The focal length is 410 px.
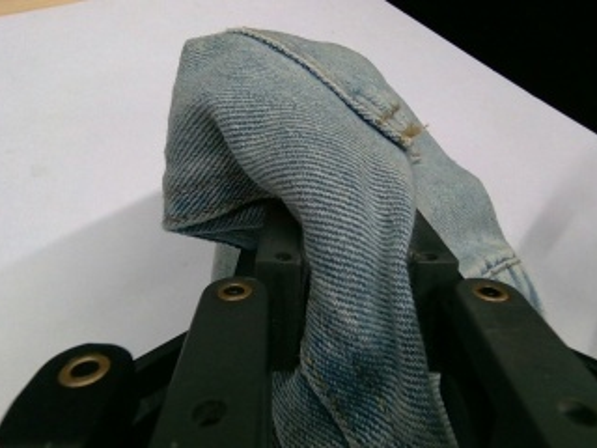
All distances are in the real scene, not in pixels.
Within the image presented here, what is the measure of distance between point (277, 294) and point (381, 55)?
0.37m

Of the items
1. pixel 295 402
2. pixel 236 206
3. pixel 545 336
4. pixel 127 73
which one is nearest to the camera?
pixel 545 336

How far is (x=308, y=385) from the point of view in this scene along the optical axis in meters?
0.08

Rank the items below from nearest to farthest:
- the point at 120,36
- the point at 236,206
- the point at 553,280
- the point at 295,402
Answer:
the point at 295,402
the point at 236,206
the point at 553,280
the point at 120,36

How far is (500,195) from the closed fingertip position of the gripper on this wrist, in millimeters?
239

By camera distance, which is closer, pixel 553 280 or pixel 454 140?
pixel 553 280

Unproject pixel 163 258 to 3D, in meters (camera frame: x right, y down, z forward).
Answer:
(-0.068, 0.017, 0.206)

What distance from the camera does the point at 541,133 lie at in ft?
1.23

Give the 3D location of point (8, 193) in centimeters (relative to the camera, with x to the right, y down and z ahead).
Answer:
(-14.7, -1.6, 20.8)

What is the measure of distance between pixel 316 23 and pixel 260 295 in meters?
0.39

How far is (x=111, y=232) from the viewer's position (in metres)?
0.21

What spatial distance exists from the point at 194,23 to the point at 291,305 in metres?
0.33

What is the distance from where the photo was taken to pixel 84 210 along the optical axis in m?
0.21

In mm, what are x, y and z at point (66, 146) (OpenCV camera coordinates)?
(-133, -44, 235)

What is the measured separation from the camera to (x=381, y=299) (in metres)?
0.08

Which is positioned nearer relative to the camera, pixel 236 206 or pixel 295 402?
pixel 295 402

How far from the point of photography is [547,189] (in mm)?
322

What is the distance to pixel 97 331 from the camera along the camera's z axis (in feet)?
0.58

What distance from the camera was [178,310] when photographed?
0.19 meters

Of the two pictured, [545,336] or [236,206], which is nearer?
[545,336]

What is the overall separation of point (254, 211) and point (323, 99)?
0.03 meters

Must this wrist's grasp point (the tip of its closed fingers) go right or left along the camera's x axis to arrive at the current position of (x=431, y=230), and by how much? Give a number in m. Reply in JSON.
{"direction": "right", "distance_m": 0.018}

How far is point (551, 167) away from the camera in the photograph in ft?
1.13

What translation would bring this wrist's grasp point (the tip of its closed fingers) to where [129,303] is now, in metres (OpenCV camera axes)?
(-0.090, 0.029, 0.075)

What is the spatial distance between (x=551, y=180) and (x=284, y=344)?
1.103 ft

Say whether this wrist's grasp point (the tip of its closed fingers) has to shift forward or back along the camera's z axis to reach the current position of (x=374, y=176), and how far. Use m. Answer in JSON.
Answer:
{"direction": "back", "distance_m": 0.022}

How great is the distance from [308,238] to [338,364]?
0.03 metres
